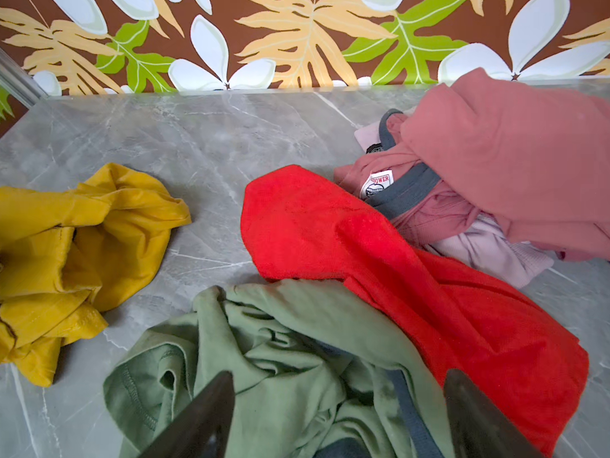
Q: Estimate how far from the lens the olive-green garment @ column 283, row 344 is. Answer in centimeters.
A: The olive-green garment @ column 283, row 344 sits about 22.8 cm away.
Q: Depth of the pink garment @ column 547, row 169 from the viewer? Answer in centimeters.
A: That's 23.2 cm.
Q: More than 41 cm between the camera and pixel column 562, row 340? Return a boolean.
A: false
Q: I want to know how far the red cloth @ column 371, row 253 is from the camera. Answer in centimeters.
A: The depth is 22.8 cm.
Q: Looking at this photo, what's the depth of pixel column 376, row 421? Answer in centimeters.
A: The depth is 20.3 cm.
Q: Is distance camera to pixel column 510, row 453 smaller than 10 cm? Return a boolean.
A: true
